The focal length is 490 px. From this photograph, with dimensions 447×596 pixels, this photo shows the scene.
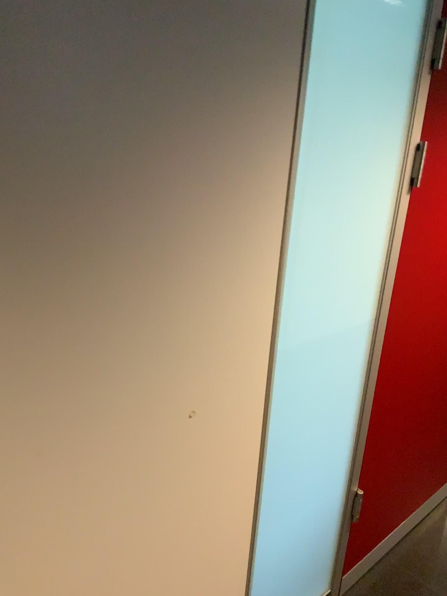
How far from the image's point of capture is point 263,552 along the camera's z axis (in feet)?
4.54

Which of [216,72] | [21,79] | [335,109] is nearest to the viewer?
[21,79]

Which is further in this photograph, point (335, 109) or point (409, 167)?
point (409, 167)

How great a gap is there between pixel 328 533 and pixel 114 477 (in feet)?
3.40

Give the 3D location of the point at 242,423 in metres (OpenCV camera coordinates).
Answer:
(0.05, 0.31, 1.16)

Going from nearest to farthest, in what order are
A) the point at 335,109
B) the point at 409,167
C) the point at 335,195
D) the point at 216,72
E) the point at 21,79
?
the point at 21,79 → the point at 216,72 → the point at 335,109 → the point at 335,195 → the point at 409,167

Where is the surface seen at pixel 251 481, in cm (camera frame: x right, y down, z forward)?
(7, 48, 126)

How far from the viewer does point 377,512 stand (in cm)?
191

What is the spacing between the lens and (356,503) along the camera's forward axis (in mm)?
1723

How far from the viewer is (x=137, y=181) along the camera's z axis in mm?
792

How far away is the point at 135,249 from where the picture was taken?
2.71ft

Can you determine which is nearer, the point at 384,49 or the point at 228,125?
the point at 228,125

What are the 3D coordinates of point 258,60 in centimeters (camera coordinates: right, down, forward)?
(6, -42, 89)

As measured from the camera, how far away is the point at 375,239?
4.44ft

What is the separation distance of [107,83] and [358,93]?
25.8 inches

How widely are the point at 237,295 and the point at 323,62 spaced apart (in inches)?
20.2

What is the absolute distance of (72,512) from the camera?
0.88 meters

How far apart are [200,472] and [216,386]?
0.68 ft

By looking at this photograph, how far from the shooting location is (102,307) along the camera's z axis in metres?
0.81

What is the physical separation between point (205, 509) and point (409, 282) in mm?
900

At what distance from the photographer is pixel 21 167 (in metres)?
0.67

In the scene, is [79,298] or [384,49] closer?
[79,298]

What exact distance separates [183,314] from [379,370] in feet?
3.01
